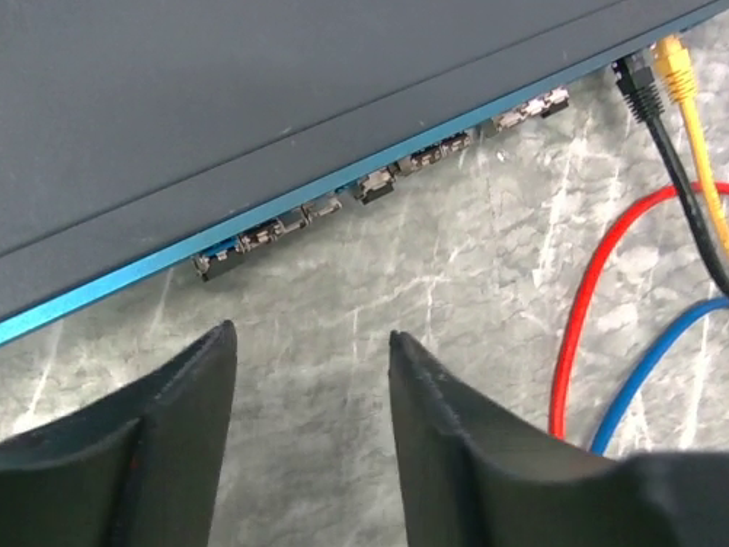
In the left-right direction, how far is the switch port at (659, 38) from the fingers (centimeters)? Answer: right 14.2
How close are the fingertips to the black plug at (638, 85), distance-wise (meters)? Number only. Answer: 0.197
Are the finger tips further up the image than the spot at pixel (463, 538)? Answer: yes
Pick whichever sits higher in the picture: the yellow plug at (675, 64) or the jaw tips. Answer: the yellow plug at (675, 64)
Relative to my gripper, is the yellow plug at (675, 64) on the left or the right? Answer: right
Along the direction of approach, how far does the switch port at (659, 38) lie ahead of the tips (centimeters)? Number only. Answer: 14.9
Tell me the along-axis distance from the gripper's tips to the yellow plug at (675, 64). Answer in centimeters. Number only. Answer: 15.8
